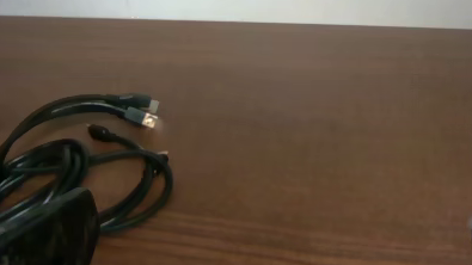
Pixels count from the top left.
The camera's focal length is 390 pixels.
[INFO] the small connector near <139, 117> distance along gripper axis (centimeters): 26.4
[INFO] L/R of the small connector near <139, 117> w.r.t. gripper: left
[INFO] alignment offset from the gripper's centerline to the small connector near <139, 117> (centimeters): left by 15.2, then down by 12.8
